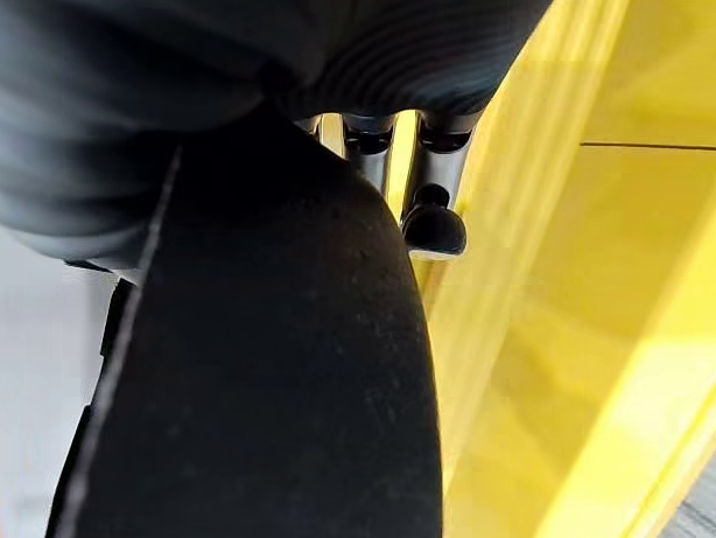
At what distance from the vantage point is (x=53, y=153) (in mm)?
53

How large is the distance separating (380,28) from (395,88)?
0.73 inches

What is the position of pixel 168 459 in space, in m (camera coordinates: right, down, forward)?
(-0.021, 0.021, 0.039)

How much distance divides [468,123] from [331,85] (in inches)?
2.14

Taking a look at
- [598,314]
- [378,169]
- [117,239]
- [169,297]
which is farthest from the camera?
[598,314]

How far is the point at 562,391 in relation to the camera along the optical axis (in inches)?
20.20

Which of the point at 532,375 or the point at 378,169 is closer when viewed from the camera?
the point at 378,169

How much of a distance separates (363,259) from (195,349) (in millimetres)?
32

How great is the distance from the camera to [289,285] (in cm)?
5.6

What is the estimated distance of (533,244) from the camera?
1.792 feet

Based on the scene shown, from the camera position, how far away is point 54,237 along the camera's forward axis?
0.216ft

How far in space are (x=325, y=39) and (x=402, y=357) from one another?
51 millimetres

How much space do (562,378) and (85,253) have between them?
1.884ft

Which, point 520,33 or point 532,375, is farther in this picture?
point 532,375

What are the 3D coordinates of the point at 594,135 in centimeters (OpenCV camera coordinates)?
(28.3, -15.9, 46.3)

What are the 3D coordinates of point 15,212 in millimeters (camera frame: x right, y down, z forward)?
(-58, -9, 60)

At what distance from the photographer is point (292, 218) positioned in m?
0.063

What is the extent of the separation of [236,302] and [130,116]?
0.029 m

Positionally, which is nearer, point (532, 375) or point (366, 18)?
point (366, 18)

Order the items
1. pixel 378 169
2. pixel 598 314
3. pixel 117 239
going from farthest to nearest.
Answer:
1. pixel 598 314
2. pixel 378 169
3. pixel 117 239

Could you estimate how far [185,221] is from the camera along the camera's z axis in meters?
0.054

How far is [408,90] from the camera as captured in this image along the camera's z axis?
0.274ft

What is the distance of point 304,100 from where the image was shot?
0.258ft
